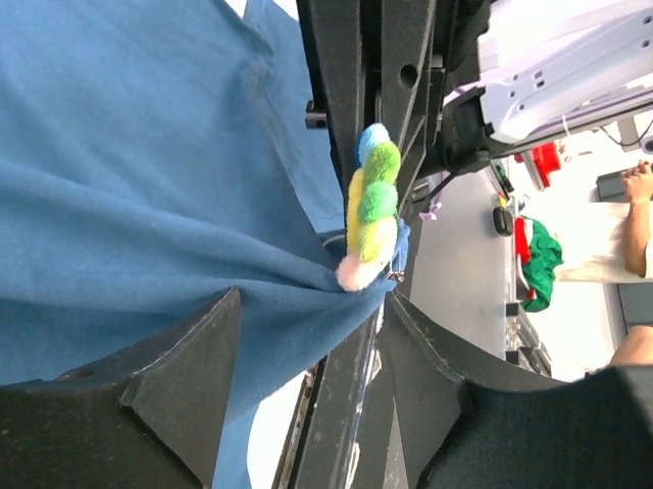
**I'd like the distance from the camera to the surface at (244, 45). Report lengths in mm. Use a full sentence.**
The z-distance from the camera to the surface at (244, 45) is 356 millimeters.

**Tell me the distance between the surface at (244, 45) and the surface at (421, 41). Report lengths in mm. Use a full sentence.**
The straight-line distance between the surface at (244, 45) and the surface at (421, 41) is 244 millimeters.

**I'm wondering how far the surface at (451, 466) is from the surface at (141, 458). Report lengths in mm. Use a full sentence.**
distance from the surface at (141, 458) to the surface at (451, 466) is roughly 55 millimeters

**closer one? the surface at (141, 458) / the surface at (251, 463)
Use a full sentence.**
Between the surface at (141, 458) and the surface at (251, 463), the one closer to the camera is the surface at (141, 458).

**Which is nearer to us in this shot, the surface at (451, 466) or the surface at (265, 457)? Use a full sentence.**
In the comparison between the surface at (451, 466) and the surface at (265, 457), the closer to the camera is the surface at (451, 466).

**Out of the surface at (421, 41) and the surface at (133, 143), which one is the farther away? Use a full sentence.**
Of the surface at (421, 41) and the surface at (133, 143), the one farther from the camera is the surface at (133, 143).

